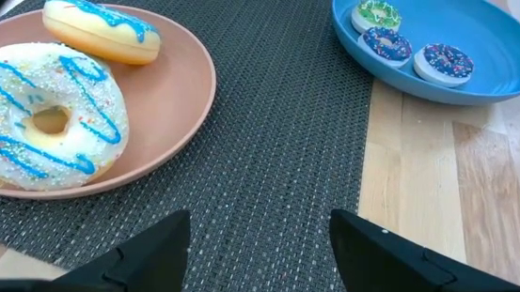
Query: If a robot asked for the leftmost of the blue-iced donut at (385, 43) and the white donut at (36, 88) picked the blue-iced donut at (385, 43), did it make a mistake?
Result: Yes
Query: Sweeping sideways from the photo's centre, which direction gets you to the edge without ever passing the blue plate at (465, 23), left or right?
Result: Left
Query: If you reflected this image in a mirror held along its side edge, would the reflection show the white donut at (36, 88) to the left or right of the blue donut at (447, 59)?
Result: Right
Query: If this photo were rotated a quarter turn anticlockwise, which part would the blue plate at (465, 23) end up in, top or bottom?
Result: Top
